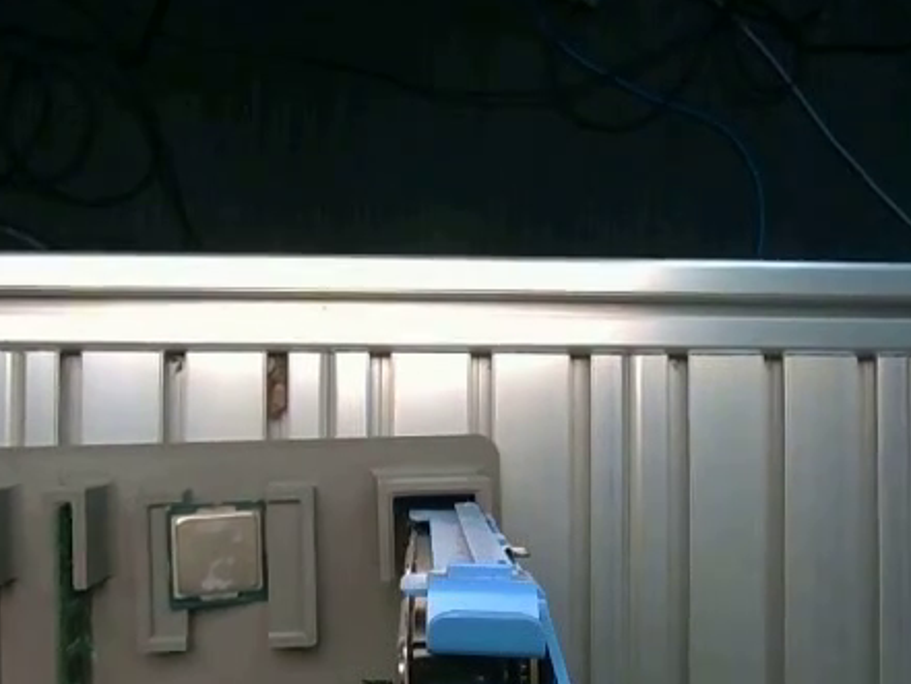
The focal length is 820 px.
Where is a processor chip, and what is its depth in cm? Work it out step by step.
Pixel: (215, 542)
Edges: (214, 507), (218, 604)
Size in pixels = sqrt((218 - 214)^2 + (604 - 507)^2) = 97 px
Actual size: about 3.6 cm
Distance from the camera = focal length * actual size / size in pixels = 820 * 3.6 / 97 = 30.4 cm
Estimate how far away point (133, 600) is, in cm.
30.5
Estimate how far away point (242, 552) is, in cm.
30.2
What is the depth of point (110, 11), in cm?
113.8
